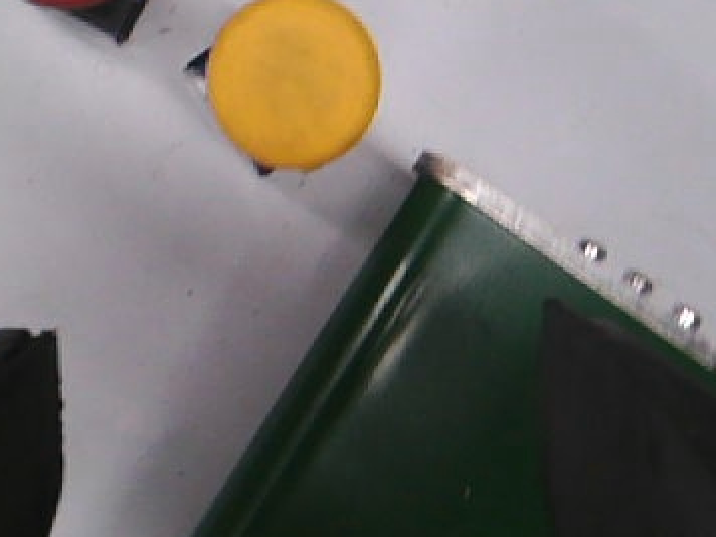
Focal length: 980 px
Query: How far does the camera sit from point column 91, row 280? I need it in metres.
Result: approx. 0.278m
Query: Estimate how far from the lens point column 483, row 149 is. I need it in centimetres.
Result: approx. 29.6cm
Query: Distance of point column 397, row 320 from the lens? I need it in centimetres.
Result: approx. 22.3cm
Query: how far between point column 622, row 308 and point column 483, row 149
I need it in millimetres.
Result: approx. 81mm
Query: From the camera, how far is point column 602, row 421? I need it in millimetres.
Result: approx. 110mm
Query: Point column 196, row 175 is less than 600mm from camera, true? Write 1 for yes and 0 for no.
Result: 1
